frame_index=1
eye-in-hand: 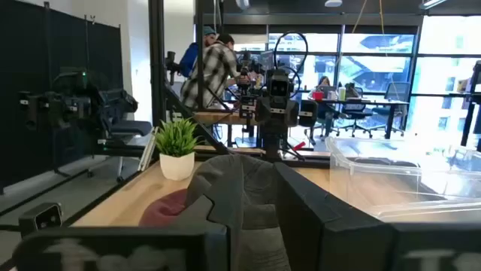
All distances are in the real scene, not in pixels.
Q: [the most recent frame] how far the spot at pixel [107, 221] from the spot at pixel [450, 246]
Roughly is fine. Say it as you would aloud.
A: fifty-three centimetres
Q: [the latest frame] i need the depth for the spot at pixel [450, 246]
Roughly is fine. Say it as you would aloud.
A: three centimetres
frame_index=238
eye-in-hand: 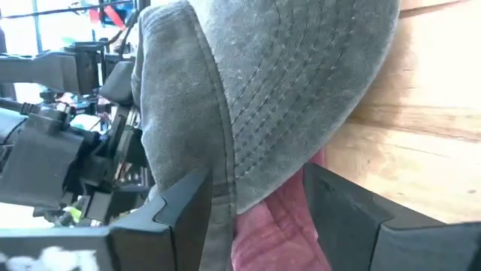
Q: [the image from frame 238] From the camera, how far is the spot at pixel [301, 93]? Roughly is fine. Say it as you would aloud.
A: ten centimetres
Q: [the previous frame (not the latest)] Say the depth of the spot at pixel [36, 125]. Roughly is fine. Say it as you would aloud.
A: sixty-five centimetres
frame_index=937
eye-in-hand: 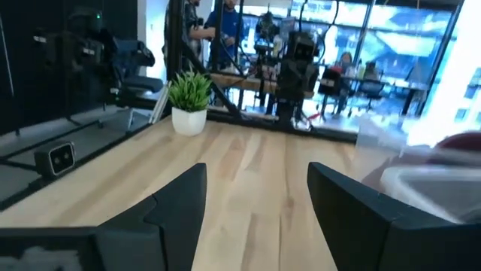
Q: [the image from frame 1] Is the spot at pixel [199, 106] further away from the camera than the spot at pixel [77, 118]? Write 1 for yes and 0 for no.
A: 1
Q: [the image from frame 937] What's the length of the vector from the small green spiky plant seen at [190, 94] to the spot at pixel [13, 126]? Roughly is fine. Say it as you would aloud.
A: two hundred forty-four centimetres
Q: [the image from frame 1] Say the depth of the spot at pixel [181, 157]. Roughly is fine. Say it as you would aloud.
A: sixty-two centimetres
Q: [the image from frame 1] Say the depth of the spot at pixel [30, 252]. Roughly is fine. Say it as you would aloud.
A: three centimetres
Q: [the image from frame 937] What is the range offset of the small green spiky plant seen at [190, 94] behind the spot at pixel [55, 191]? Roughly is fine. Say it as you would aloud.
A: twenty-four centimetres
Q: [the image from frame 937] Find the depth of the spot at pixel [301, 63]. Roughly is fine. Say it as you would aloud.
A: fifty-eight centimetres
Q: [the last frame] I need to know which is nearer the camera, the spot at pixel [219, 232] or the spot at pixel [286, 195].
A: the spot at pixel [219, 232]
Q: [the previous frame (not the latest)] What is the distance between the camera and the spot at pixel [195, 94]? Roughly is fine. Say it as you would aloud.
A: ten centimetres
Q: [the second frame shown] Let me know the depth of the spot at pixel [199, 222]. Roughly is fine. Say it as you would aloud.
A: eight centimetres
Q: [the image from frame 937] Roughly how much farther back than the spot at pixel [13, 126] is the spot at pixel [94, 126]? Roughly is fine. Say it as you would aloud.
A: forty-five centimetres
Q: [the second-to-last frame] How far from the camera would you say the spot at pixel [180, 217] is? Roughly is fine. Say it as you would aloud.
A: six centimetres
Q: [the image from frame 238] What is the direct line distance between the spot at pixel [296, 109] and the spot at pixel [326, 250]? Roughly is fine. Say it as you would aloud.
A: five centimetres
